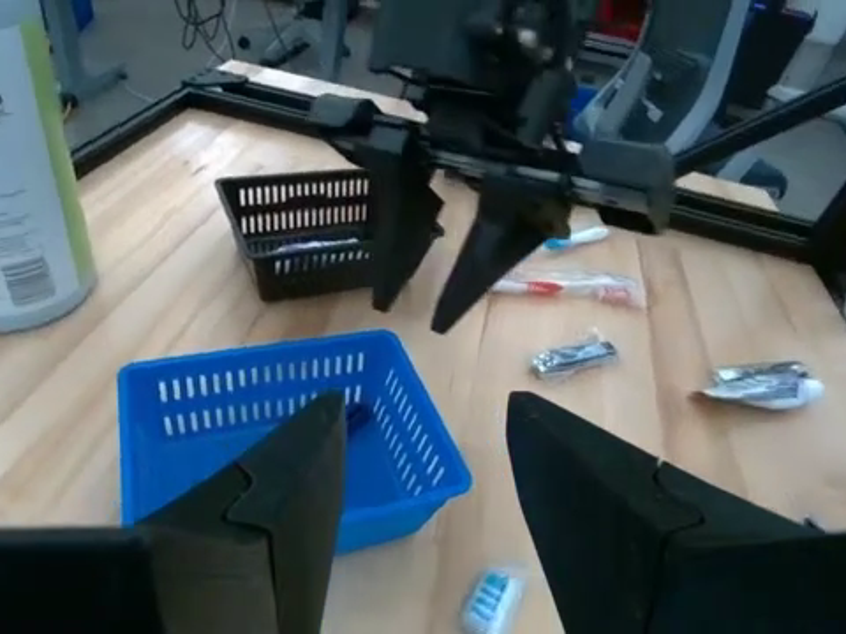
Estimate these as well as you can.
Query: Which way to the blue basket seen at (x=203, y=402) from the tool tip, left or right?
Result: Left for the blue basket seen at (x=203, y=402).
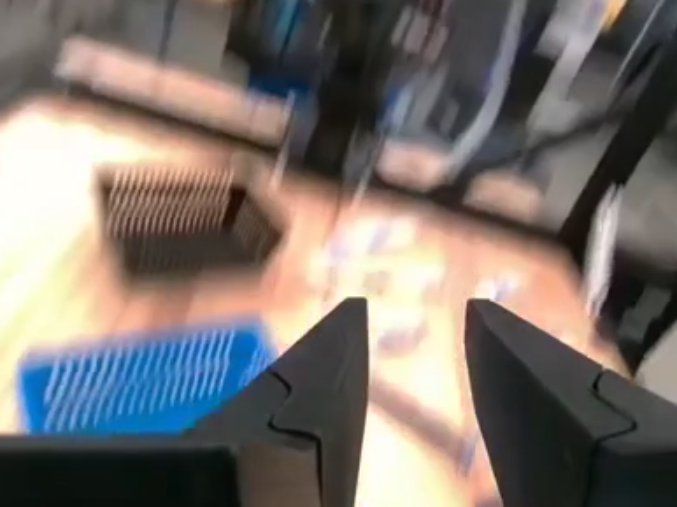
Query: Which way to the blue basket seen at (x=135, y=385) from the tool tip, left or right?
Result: Left for the blue basket seen at (x=135, y=385).
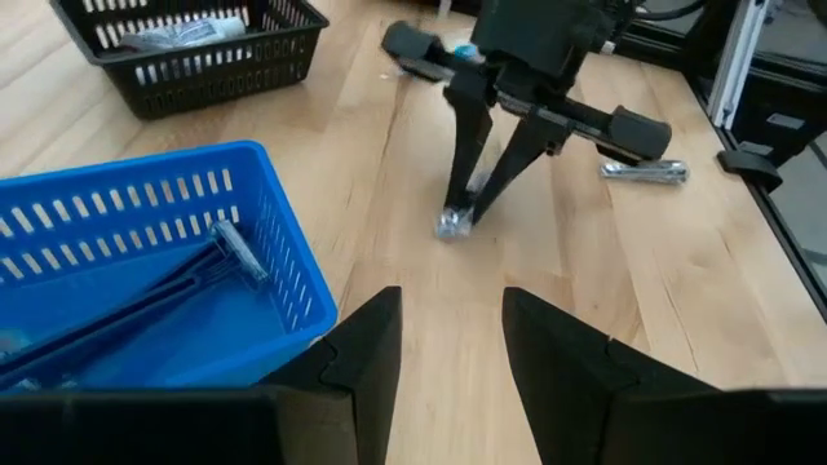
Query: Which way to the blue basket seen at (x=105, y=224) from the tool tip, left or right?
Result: Left for the blue basket seen at (x=105, y=224).
